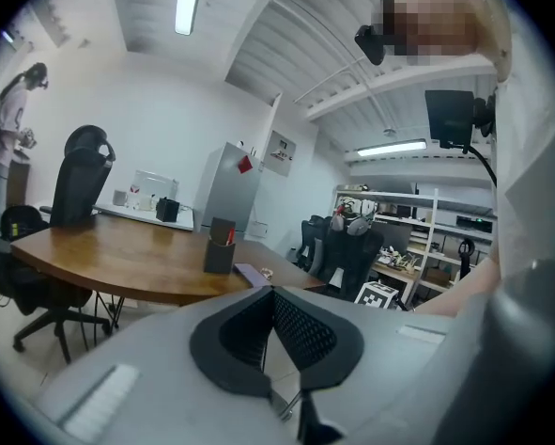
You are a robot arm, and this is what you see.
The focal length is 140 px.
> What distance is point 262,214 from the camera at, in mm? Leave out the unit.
2038
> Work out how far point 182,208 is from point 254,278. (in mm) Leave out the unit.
1250
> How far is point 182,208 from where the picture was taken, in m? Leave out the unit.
1.250
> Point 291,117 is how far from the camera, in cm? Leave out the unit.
201.2
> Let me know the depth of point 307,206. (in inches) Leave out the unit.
100.1
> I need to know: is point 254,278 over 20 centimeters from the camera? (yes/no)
yes
